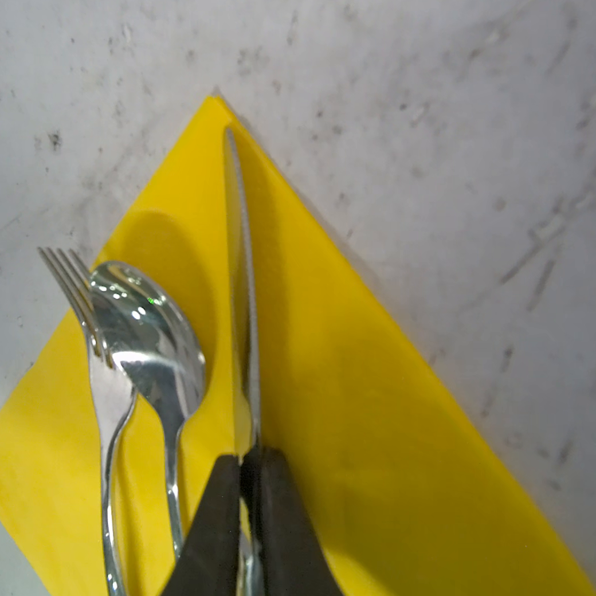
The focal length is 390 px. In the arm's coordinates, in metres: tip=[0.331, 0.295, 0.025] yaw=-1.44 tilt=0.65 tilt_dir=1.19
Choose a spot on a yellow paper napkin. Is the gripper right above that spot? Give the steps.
Yellow paper napkin: at (358, 395)
Spot straight below the gripper: (257, 456)
Error right in the picture: about 0.025 m
Error up in the picture: about 0.025 m
Picture right, in the arm's axes = (cos(yaw), sin(yaw)) = (cos(-1.44), sin(-1.44)) = (0.130, -0.991)
Picture up, in the arm's axes = (-sin(yaw), cos(yaw)) = (0.991, 0.130)
Move = error right * picture right + error up * picture up = 0.025 * (0.130, -0.991) + 0.025 * (0.991, 0.130) = (0.028, -0.022) m
Goal = tip + move = (0.331, 0.295) + (0.028, -0.022) = (0.359, 0.273) m
Distance to move = sqrt(0.028^2 + (-0.022)^2) = 0.036 m
Lined up (within 0.02 m)? 0.036 >= 0.02, so no
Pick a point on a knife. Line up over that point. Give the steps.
Knife: at (248, 276)
Spot straight below the gripper: (257, 456)
Error right in the picture: about 0.003 m
Error up in the picture: about 0.047 m
Picture right, in the arm's axes = (cos(yaw), sin(yaw)) = (cos(-1.44), sin(-1.44)) = (0.130, -0.991)
Picture up, in the arm's axes = (-sin(yaw), cos(yaw)) = (0.991, 0.130)
Move = error right * picture right + error up * picture up = 0.003 * (0.130, -0.991) + 0.047 * (0.991, 0.130) = (0.047, 0.003) m
Goal = tip + move = (0.331, 0.295) + (0.047, 0.003) = (0.378, 0.298) m
Distance to move = sqrt(0.047^2 + 0.003^2) = 0.047 m
Lined up to begin with (within 0.02 m)? 0.047 >= 0.02, so no
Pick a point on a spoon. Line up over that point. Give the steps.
Spoon: at (149, 329)
Spot straight below the gripper: (257, 456)
Error right in the picture: about -0.022 m
Error up in the picture: about 0.032 m
Picture right, in the arm's axes = (cos(yaw), sin(yaw)) = (cos(-1.44), sin(-1.44)) = (0.130, -0.991)
Picture up, in the arm's axes = (-sin(yaw), cos(yaw)) = (0.991, 0.130)
Move = error right * picture right + error up * picture up = -0.022 * (0.130, -0.991) + 0.032 * (0.991, 0.130) = (0.029, 0.026) m
Goal = tip + move = (0.331, 0.295) + (0.029, 0.026) = (0.360, 0.321) m
Distance to move = sqrt(0.029^2 + 0.026^2) = 0.039 m
Lined up to begin with (within 0.02 m)? 0.039 >= 0.02, so no
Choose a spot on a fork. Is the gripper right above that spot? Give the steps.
Fork: at (108, 395)
Spot straight below the gripper: (257, 456)
Error right in the picture: about -0.053 m
Error up in the picture: about 0.003 m
Picture right, in the arm's axes = (cos(yaw), sin(yaw)) = (cos(-1.44), sin(-1.44)) = (0.130, -0.991)
Picture up, in the arm's axes = (-sin(yaw), cos(yaw)) = (0.991, 0.130)
Move = error right * picture right + error up * picture up = -0.053 * (0.130, -0.991) + 0.003 * (0.991, 0.130) = (-0.004, 0.053) m
Goal = tip + move = (0.331, 0.295) + (-0.004, 0.053) = (0.327, 0.348) m
Distance to move = sqrt((-0.004)^2 + 0.053^2) = 0.053 m
Lined up (within 0.02 m)? 0.053 >= 0.02, so no
